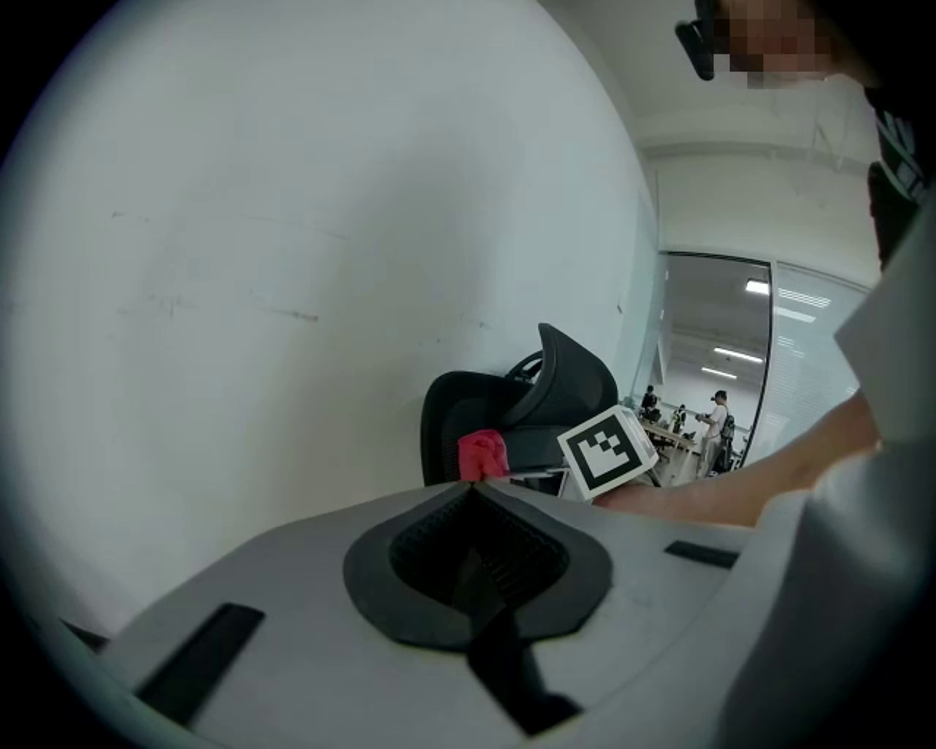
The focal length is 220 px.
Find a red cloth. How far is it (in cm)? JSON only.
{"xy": [483, 451], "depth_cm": 26.2}
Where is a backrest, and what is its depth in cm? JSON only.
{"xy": [574, 388], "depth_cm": 41.1}
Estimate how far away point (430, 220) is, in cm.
28.3
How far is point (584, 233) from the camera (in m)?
0.56
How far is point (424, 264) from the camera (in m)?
0.30
